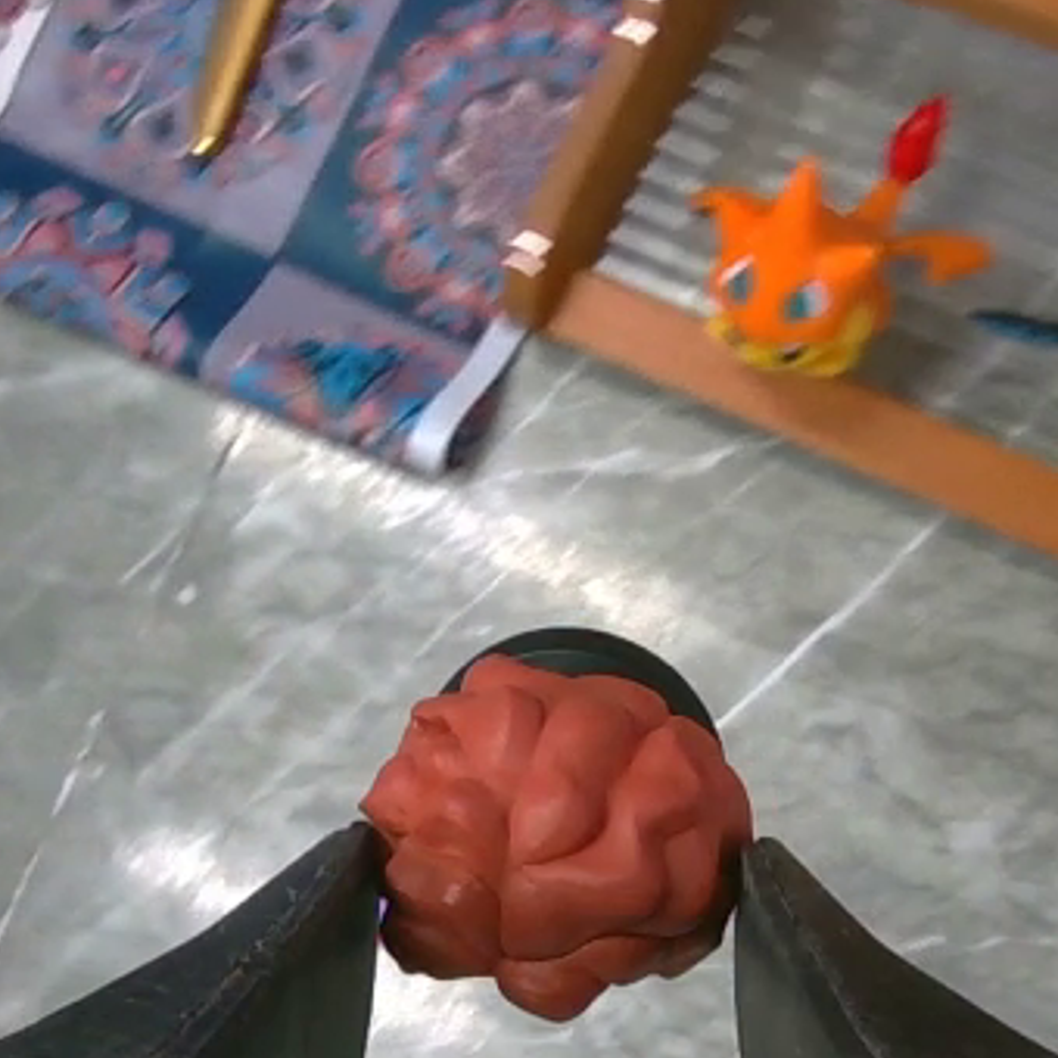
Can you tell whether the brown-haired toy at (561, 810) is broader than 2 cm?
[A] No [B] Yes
[B] Yes
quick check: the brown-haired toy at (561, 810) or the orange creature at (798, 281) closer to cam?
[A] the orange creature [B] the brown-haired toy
[B] the brown-haired toy
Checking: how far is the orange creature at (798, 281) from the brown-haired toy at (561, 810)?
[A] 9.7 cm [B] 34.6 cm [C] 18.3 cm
[C] 18.3 cm
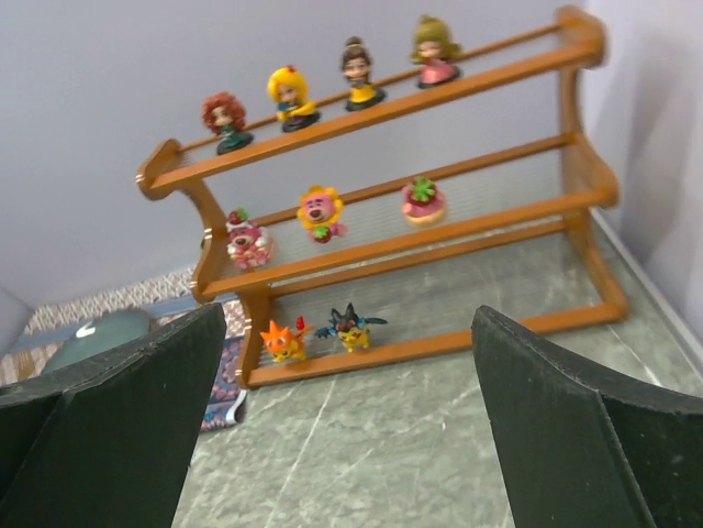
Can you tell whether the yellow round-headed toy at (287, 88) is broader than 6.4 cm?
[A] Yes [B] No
[B] No
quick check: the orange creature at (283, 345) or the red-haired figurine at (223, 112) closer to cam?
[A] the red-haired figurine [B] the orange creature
[A] the red-haired figurine
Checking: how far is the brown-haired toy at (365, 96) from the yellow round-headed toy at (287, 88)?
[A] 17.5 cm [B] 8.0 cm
[B] 8.0 cm
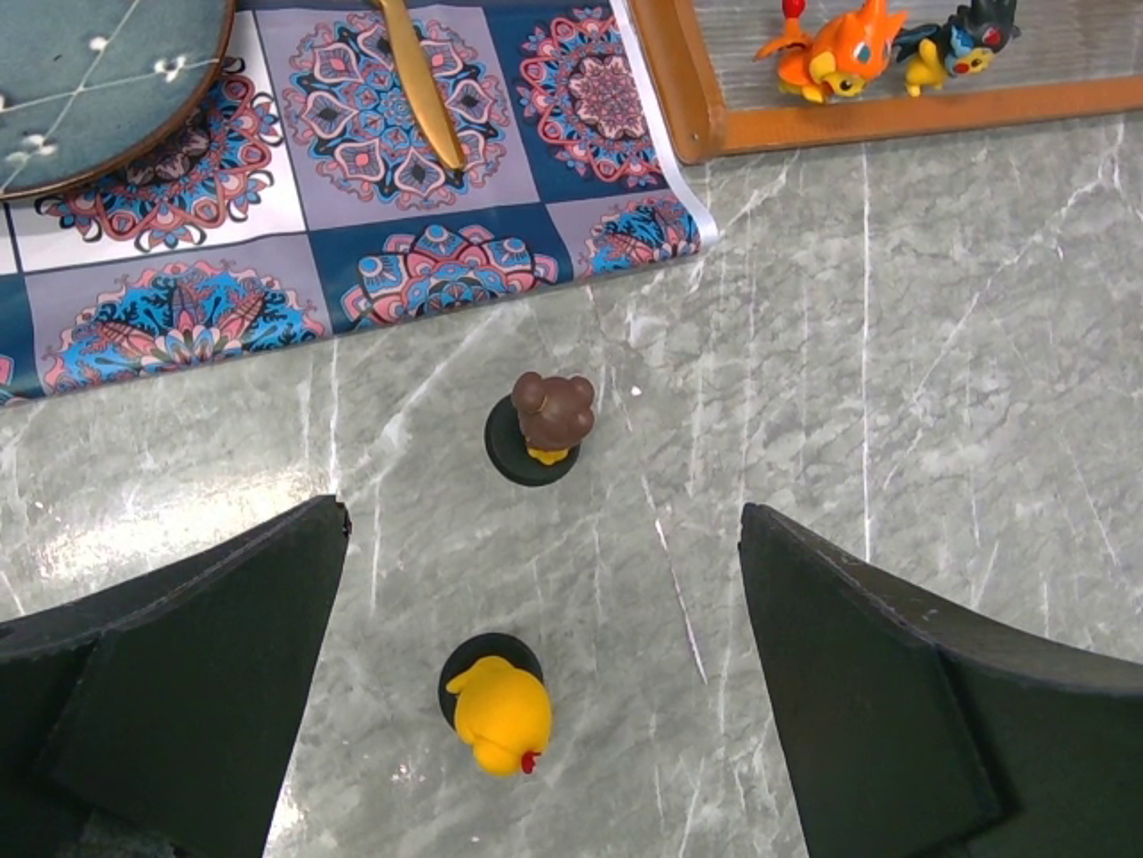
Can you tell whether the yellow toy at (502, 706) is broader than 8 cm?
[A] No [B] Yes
[A] No
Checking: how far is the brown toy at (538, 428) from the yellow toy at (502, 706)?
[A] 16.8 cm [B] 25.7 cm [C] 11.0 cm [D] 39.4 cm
[C] 11.0 cm
